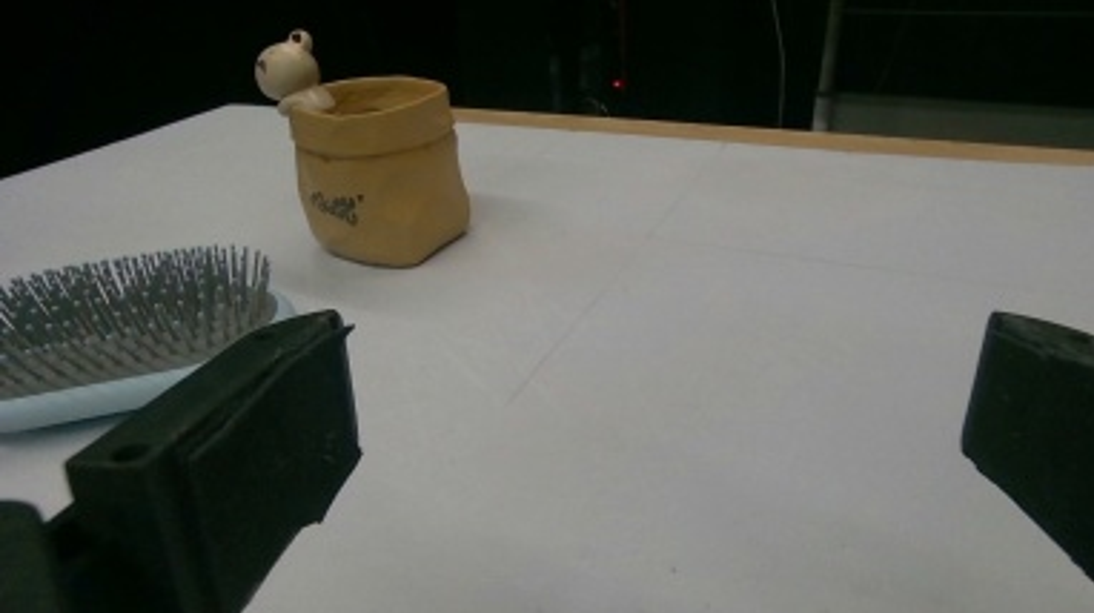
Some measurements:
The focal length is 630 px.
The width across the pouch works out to 77 mm.
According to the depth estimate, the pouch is 282 mm from the camera.
